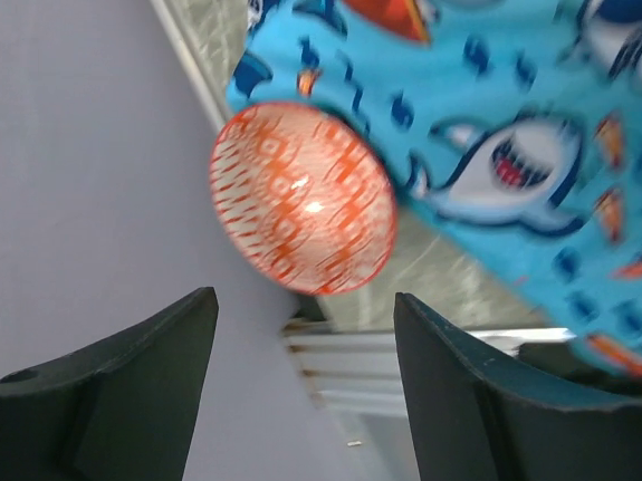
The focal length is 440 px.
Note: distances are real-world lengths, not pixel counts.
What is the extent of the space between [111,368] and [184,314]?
0.037 meters

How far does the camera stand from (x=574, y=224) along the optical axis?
0.175 m

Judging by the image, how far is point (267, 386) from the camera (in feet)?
1.230

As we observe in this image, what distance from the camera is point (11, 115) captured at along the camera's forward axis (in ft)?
0.796

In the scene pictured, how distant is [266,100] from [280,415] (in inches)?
11.04

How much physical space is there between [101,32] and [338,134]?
0.585 feet

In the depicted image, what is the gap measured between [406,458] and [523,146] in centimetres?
34.0

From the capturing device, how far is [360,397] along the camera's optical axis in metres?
0.390

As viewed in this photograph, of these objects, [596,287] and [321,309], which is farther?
[321,309]

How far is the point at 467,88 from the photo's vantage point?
17.5 cm

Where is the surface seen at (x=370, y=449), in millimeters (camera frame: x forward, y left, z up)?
(426, -49, -206)

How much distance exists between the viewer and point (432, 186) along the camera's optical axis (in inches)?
7.40

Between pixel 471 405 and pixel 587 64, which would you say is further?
pixel 587 64

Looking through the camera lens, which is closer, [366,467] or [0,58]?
[0,58]

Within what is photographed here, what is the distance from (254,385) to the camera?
0.363 meters

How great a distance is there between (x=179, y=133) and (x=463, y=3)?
23.6 cm

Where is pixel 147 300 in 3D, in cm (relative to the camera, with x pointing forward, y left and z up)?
(29.5, 11.7, -4.1)

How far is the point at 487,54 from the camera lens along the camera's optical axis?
17.1cm

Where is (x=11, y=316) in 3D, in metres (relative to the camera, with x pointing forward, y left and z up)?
(0.230, 0.165, -0.040)

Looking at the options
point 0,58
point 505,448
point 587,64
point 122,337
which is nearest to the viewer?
point 505,448

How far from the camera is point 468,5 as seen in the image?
0.158 metres

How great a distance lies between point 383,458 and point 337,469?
5.0cm

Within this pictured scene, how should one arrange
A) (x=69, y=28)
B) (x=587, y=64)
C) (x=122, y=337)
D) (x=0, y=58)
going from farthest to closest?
(x=69, y=28) → (x=0, y=58) → (x=587, y=64) → (x=122, y=337)
